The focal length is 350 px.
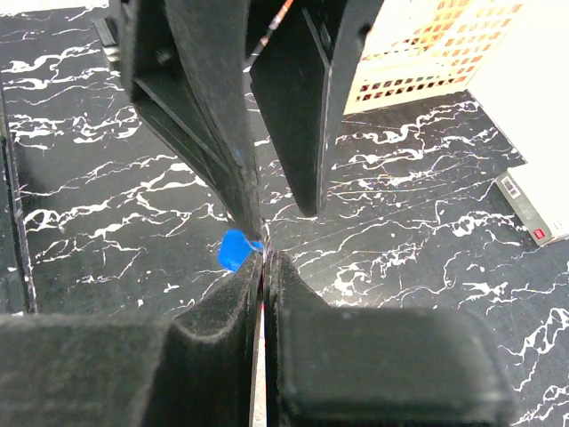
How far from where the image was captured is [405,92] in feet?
1.824

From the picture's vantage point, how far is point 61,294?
1.196 ft

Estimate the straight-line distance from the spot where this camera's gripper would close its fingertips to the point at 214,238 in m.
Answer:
0.279

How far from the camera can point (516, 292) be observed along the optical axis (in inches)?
17.60

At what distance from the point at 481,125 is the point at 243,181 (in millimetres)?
586

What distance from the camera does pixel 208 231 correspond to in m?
0.421

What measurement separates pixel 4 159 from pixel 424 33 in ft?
2.129

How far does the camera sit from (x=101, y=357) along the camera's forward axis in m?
0.032

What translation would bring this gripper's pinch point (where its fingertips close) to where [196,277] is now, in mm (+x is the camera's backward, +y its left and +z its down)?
(-245, 92, 51)

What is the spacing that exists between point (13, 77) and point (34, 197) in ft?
0.668

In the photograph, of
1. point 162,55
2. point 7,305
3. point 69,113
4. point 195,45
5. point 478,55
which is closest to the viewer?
point 195,45

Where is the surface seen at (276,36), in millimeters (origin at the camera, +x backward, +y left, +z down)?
(-138, 4, -72)

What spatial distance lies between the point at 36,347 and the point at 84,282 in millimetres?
396

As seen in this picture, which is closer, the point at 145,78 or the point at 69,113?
the point at 145,78

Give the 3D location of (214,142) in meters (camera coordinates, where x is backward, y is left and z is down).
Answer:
(-0.128, 0.026, -0.027)

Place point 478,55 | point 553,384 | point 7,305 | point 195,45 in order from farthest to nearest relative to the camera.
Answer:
point 478,55 → point 553,384 → point 7,305 → point 195,45

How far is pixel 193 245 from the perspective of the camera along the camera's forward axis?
1.345 feet

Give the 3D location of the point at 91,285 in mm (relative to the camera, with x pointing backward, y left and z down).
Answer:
(-373, 209, 73)

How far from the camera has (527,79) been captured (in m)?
0.552

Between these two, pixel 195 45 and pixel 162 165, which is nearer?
pixel 195 45

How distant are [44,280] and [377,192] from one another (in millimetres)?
414

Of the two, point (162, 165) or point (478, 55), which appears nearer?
point (162, 165)

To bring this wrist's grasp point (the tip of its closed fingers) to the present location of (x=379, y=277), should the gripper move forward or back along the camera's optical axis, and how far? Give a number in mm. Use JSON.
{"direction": "forward", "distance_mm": 278}

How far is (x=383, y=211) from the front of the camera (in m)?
0.473

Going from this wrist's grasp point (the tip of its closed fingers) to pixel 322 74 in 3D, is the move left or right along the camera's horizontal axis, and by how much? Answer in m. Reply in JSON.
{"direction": "right", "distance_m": 0.021}

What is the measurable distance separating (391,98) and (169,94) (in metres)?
0.498

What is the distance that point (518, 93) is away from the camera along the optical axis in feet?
1.873
